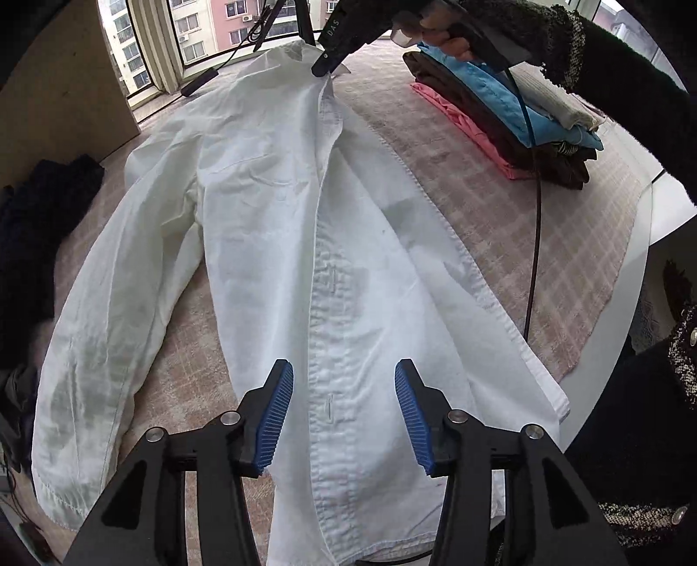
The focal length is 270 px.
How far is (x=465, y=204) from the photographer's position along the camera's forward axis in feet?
0.786

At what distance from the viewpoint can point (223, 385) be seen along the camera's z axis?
0.170 metres

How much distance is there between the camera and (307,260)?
163 millimetres

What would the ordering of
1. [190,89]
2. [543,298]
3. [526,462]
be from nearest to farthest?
[526,462]
[543,298]
[190,89]

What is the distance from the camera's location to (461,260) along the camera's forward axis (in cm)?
20.6

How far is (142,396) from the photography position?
15.9cm

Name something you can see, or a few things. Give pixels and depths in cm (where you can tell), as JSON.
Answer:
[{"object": "white button shirt", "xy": [270, 218], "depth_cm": 18.1}, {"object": "dark garment", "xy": [39, 218]}]

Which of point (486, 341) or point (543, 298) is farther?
point (543, 298)

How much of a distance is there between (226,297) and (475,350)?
165mm

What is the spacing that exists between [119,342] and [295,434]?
144 mm

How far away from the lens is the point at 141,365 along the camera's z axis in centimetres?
15.8

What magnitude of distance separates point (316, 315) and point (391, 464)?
0.306 ft

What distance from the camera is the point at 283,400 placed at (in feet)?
0.321

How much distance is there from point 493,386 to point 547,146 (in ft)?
0.920

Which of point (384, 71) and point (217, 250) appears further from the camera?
point (384, 71)

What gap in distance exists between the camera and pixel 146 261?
16.4 cm

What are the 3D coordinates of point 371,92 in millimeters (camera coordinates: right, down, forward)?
(38, -290, 304)

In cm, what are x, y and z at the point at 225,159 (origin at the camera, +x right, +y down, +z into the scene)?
(-10.4, -11.7, 19.6)
